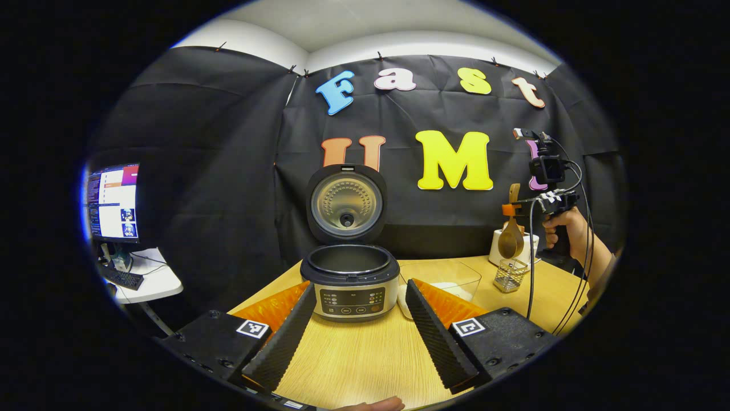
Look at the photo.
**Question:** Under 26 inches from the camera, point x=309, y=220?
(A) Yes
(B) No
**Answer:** A

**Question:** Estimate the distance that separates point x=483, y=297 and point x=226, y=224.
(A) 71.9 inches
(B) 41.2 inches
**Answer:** B

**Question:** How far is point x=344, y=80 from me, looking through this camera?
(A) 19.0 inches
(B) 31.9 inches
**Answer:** B

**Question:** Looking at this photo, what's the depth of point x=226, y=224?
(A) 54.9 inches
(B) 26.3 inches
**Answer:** B

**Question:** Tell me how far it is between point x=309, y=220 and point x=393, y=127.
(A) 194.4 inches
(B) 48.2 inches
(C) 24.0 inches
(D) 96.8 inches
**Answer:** C

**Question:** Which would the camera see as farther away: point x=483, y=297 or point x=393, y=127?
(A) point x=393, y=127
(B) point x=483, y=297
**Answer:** A

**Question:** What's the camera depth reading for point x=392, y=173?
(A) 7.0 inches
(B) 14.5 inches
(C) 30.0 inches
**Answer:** C

